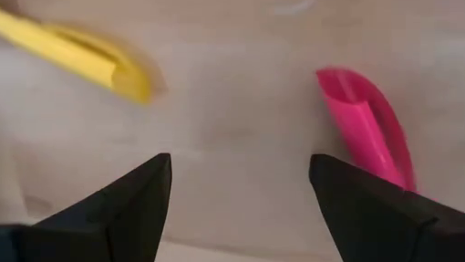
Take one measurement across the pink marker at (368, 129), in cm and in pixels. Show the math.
Actual size ≈ 1.8 cm
Endpoints: (345, 141), (395, 117)
Size in pixels = √((395 - 345)² + (141 - 117)²) = 55 px
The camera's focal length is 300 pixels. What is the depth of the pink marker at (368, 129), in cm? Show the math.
Depth = focal length · actual size / size in pixels = 300 · 1.8 / 55 = 9.8 cm
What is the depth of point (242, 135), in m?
0.123
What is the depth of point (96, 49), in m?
0.122
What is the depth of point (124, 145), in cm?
13.9
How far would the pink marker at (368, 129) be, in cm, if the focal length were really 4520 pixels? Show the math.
Depth = focal length · actual size / size in pixels = 4520 · 1.8 / 55 = 147.9 cm
